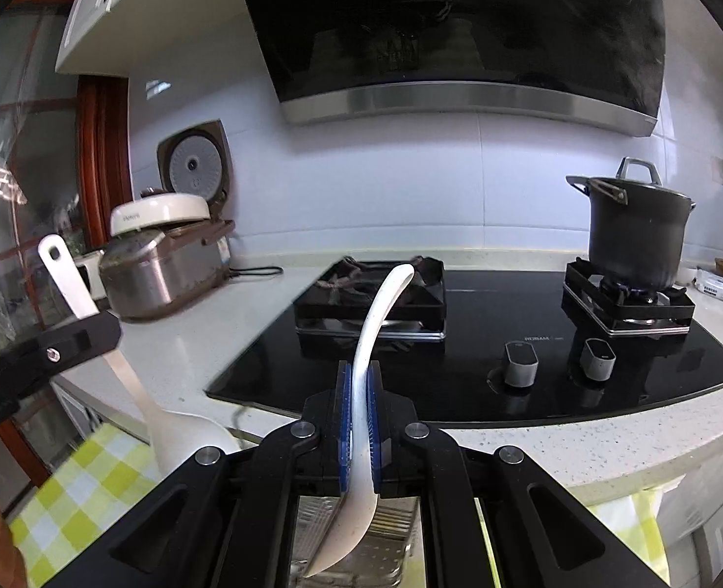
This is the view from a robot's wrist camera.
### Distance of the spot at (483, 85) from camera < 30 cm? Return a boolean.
false

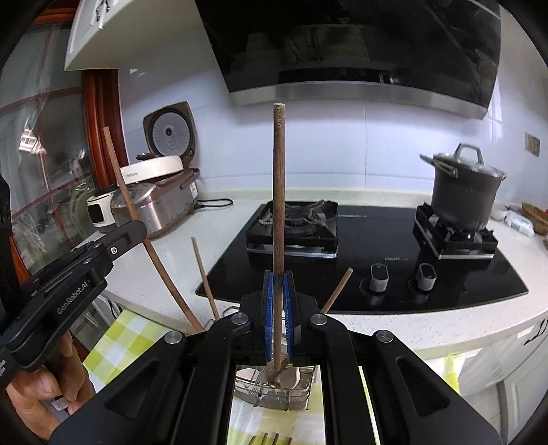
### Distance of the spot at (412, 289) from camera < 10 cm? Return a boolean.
false

